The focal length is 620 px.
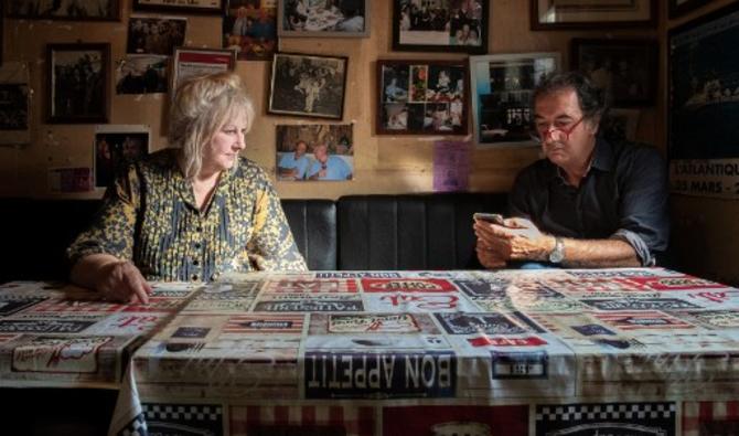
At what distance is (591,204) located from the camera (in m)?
2.06

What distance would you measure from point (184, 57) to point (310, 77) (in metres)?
0.50

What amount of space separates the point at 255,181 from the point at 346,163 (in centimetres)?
65

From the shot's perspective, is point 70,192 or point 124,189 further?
point 70,192

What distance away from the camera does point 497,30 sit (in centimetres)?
251

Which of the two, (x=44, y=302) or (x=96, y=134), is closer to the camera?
(x=44, y=302)

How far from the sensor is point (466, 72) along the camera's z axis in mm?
2504

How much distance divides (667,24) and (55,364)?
2471 mm

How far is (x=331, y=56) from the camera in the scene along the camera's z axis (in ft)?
8.09

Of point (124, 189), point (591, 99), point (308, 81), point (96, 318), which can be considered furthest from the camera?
point (308, 81)

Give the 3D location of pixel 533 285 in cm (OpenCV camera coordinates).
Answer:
(38, 16, 143)

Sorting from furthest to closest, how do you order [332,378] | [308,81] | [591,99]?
[308,81] → [591,99] → [332,378]

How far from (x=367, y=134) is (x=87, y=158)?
3.67 feet

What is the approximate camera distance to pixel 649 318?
110cm

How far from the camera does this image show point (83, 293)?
1.38 metres

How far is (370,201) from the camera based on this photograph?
238 centimetres

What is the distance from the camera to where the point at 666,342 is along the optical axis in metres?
0.95

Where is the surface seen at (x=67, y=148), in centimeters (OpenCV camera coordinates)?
(-120, -28, 245)

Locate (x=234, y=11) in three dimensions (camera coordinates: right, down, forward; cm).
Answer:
(-53, -82, 245)

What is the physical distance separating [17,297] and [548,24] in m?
2.12

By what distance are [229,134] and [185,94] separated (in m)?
0.18

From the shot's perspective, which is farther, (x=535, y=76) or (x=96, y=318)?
(x=535, y=76)

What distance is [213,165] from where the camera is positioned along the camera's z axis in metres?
1.83
